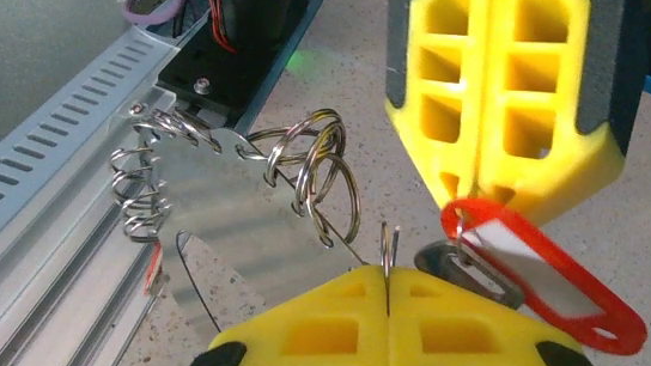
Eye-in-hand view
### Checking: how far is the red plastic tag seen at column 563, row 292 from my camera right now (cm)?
9.2

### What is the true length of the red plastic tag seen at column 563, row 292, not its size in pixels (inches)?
1.8

